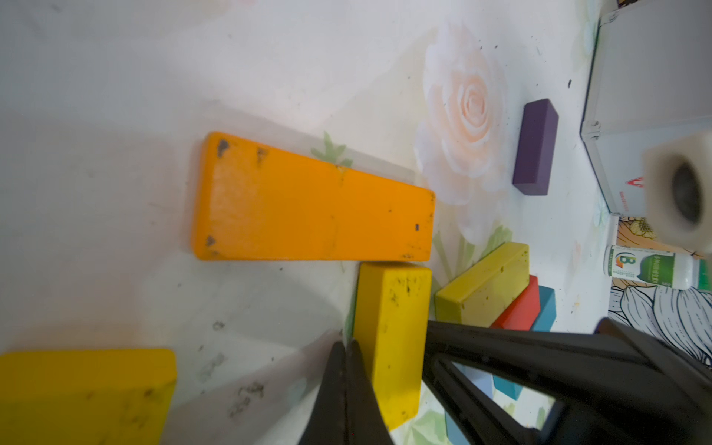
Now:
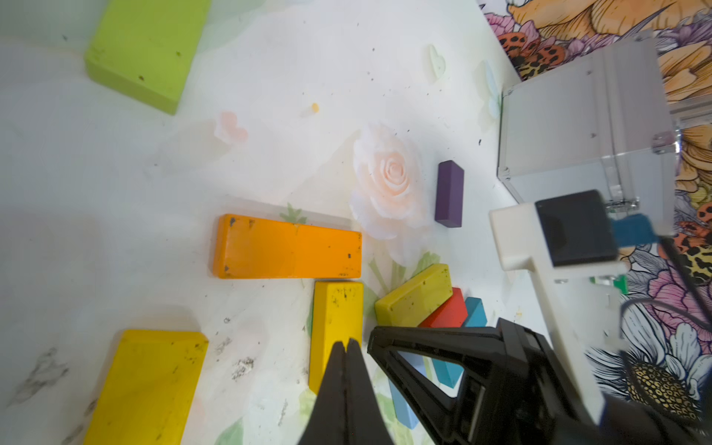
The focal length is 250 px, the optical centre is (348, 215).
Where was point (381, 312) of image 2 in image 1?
[447, 308]
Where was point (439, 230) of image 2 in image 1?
[515, 197]
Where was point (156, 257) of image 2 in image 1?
[69, 209]
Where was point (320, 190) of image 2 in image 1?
[375, 118]
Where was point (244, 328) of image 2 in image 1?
[249, 339]
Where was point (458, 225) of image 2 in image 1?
[542, 192]
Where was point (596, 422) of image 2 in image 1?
out of view
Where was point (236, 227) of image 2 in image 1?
[231, 159]
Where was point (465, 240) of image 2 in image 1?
[538, 213]
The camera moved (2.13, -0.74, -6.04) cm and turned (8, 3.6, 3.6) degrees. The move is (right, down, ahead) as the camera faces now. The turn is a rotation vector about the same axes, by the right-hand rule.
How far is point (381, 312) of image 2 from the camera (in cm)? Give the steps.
Match in image 1: (447, 308)
Lens distortion: small
Without the rotation = (447, 308) rotated by (-8, -3.6, -3.6) degrees = (442, 341)
Shift in x = 442 − 381 = 61 px
Pixels from centre = 442 − 348 = 94 px
Depth = (focal length × move right − pixels from centre × move ahead) ÷ shift = (250 × 2.13 − 94 × (-6.04)) ÷ 61 = (532.5 − (-567.76)) ÷ 61 = 1100.26 ÷ 61 = 18.0 cm
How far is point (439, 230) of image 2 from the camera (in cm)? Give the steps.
Match in image 1: (515, 197)
Lens distortion: small
Without the rotation = (515, 197) rotated by (-8, -3.6, -3.6) degrees = (492, 222)
Shift in x = 492 − 439 = 53 px
Pixels from centre = 492 − 348 = 144 px
Depth = (focal length × move right − pixels from centre × move ahead) ÷ shift = (250 × 2.13 − 144 × (-6.04)) ÷ 53 = (532.5 − (-869.76)) ÷ 53 = 1402.26 ÷ 53 = 26.5 cm
